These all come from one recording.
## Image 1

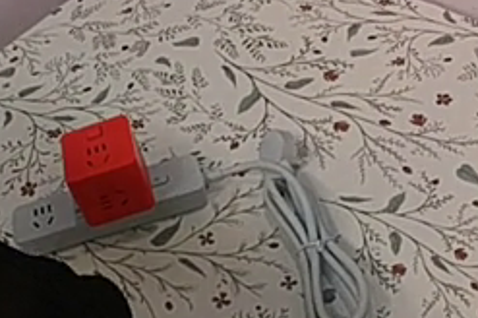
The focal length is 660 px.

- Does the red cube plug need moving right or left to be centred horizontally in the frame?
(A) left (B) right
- B
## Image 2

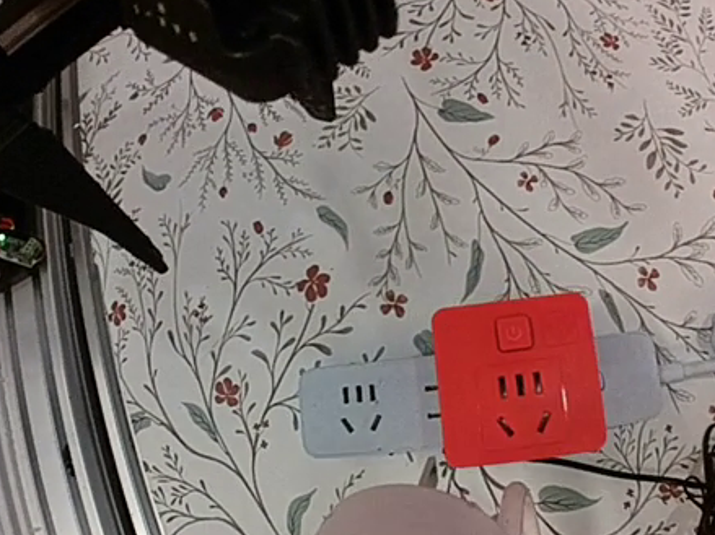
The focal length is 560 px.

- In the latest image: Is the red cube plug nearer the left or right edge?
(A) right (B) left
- A
